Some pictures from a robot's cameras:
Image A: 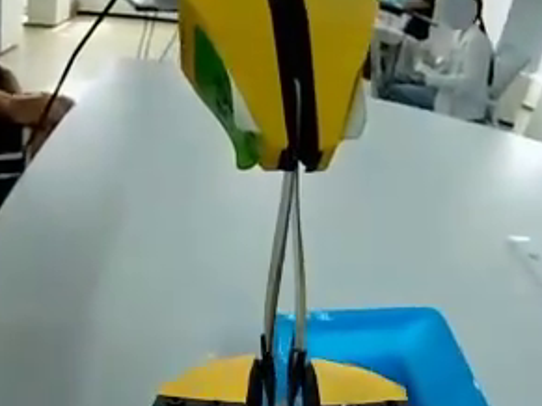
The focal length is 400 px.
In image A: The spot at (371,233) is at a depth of 15.6 inches.
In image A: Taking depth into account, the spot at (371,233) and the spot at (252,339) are 7.4 inches apart.
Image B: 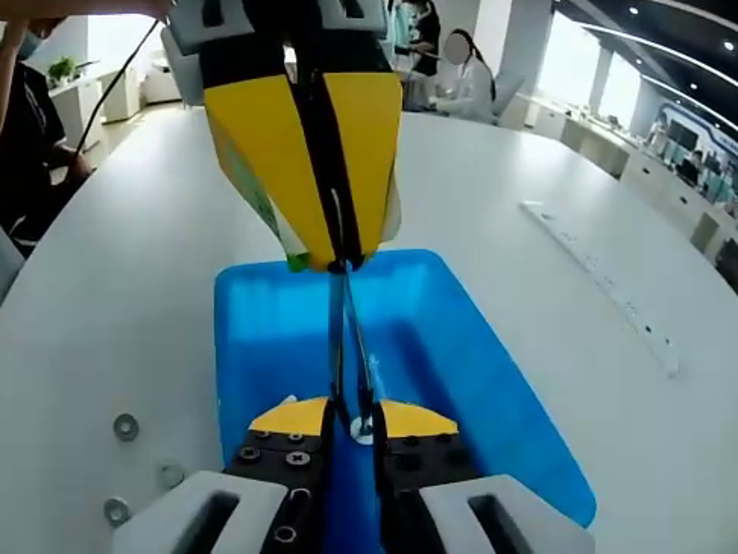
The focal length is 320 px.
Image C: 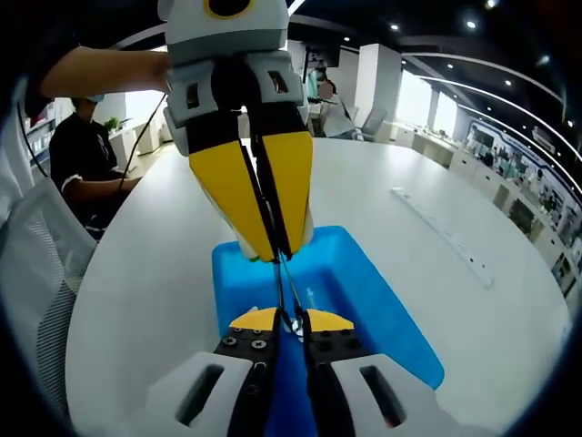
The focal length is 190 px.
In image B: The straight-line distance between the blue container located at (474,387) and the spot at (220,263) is 7.5 inches.
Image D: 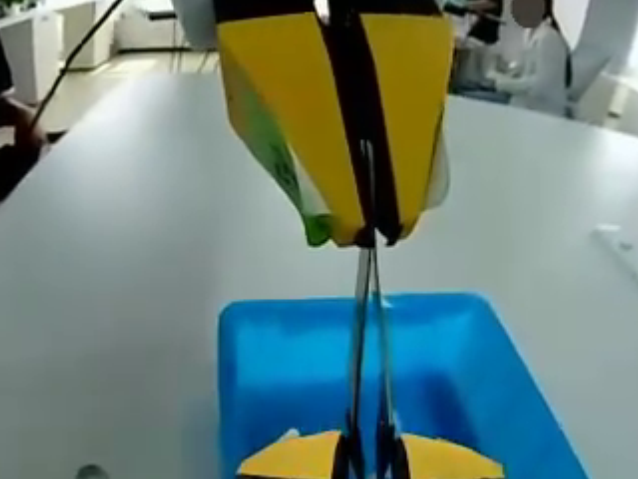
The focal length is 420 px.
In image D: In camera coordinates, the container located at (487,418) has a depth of 6.6 inches.
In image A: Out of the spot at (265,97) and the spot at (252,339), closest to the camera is the spot at (265,97).
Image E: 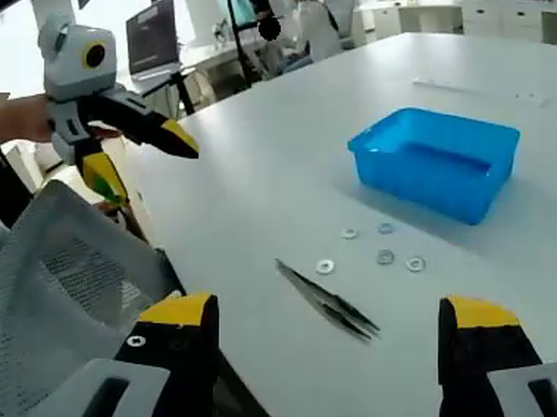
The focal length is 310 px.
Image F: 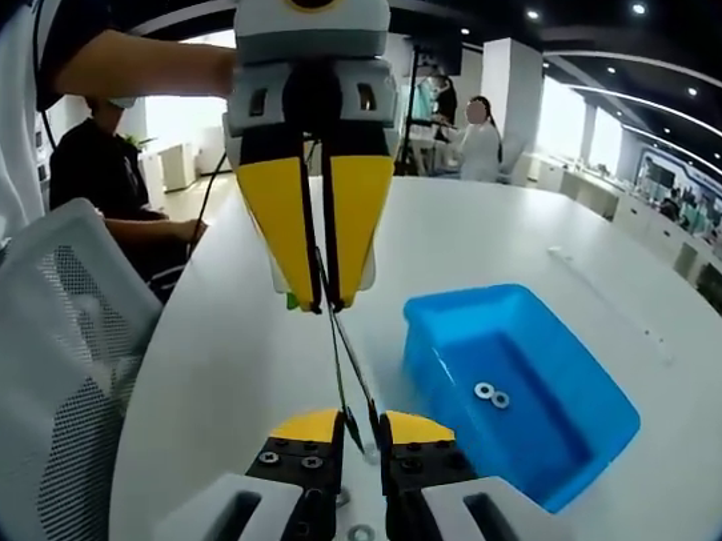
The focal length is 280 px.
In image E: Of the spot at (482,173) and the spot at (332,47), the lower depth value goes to the spot at (482,173).
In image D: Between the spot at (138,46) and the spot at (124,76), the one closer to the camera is the spot at (124,76).
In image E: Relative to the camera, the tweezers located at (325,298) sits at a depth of 9.7 inches.
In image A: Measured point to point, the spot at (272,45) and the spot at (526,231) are 21.1 inches apart.
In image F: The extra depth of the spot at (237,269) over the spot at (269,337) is 3.5 inches.
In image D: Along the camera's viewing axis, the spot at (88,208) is 12.1 inches out.
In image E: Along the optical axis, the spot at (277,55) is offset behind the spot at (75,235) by 81.8 inches.
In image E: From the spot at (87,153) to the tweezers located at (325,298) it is 8.8 inches.
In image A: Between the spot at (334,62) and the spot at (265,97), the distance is 0.8 inches.
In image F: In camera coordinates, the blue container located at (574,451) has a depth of 5.1 inches.
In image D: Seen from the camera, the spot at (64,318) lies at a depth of 8.4 inches.
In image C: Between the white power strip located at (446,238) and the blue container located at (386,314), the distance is 9.7 inches.
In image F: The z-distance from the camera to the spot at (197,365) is 7.6 inches.
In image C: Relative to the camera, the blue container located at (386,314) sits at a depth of 4.8 inches.
